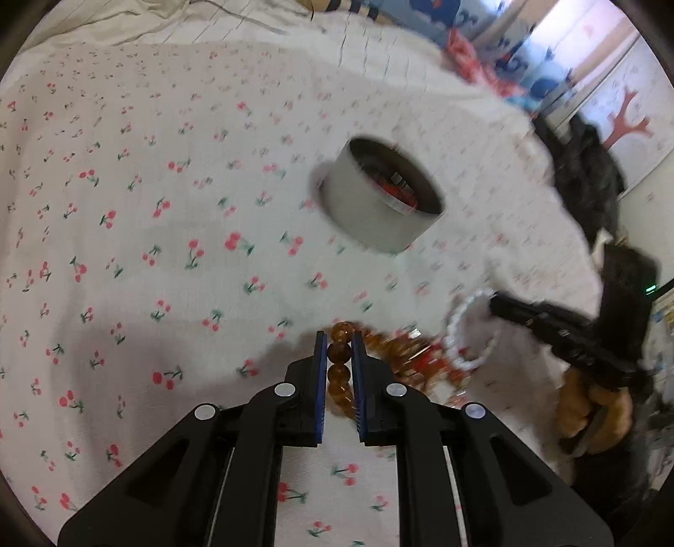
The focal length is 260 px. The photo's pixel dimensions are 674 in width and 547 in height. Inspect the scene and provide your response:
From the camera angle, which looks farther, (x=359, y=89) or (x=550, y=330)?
(x=359, y=89)

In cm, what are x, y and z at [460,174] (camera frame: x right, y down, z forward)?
(18.4, -14.7, 32.9)

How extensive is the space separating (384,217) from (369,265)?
1.48 inches

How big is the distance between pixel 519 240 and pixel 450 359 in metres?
0.256

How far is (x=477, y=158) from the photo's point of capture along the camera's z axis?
38.9cm

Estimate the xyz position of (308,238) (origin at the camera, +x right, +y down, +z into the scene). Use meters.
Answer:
(-0.018, -0.025, 0.179)

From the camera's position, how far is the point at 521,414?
18.0 centimetres

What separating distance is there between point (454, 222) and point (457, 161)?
0.155 metres

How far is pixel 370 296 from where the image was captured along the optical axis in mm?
178

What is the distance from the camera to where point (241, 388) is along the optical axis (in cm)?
12.5

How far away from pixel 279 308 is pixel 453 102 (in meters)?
0.651

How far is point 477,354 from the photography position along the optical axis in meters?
0.202

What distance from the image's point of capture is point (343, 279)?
17.6cm

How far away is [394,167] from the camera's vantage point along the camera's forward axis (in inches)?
9.20

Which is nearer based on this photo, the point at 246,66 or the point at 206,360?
the point at 206,360

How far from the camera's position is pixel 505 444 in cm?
4.8

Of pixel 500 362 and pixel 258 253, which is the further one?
pixel 500 362

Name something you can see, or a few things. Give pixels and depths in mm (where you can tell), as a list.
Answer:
- open round tin [379, 198]: 169 mm
- white bead bracelet [468, 333]
- red cord [426, 364]
- amber bead bracelet [339, 366]
- cherry-print bedsheet [169, 211]: 144 mm
